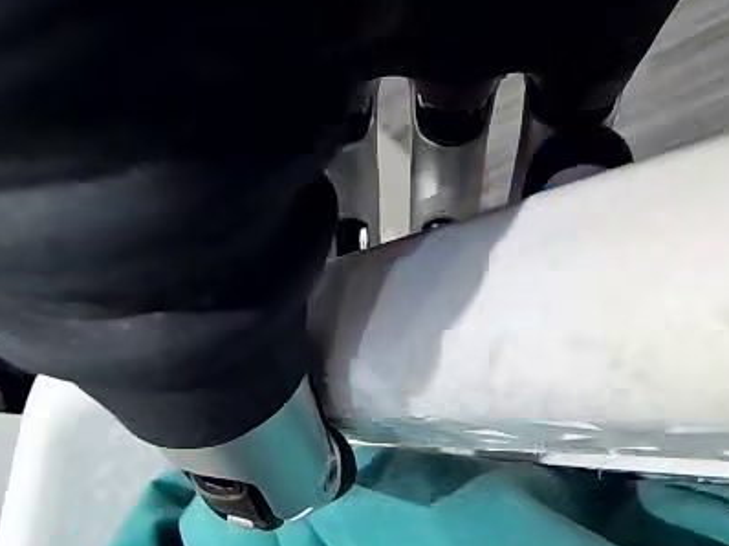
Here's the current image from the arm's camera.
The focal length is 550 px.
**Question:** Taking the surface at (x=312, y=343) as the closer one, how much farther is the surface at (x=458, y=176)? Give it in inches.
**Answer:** 1.5 in

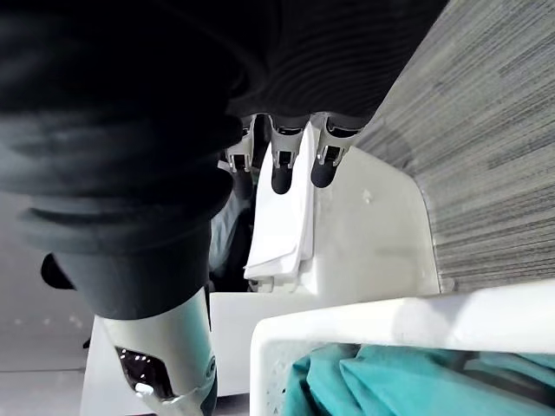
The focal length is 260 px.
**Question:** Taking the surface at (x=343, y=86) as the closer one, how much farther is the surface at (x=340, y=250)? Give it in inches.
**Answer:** 20.6 in

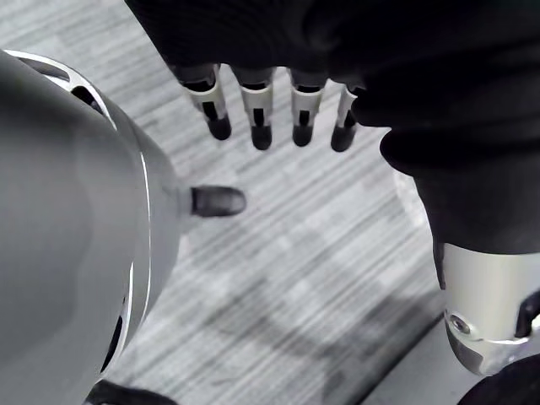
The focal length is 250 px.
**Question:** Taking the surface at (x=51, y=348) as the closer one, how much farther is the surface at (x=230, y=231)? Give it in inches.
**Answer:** 18.6 in

